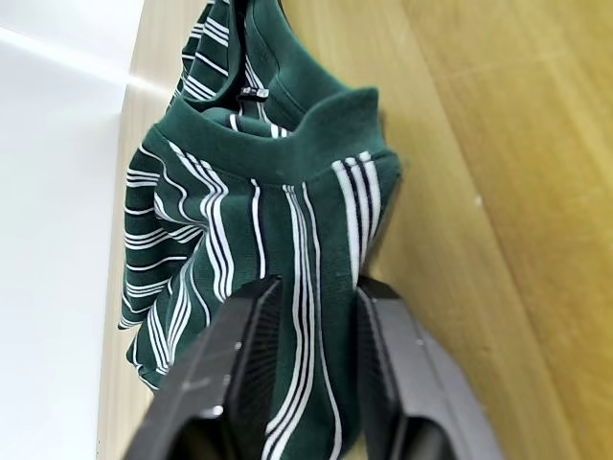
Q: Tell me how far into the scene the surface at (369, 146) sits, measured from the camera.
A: Approximately 8.4 centimetres.
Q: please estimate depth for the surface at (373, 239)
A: Approximately 8.5 centimetres.
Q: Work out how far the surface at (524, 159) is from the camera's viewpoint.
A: Approximately 6.3 centimetres.
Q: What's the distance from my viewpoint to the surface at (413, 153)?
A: Approximately 8.7 centimetres.
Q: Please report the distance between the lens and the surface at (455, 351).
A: Approximately 7.3 centimetres.
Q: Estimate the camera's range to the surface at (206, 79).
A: Approximately 19.1 centimetres.
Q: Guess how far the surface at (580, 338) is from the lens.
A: Approximately 5.5 centimetres.
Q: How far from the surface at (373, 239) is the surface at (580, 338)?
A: Approximately 4.9 centimetres.
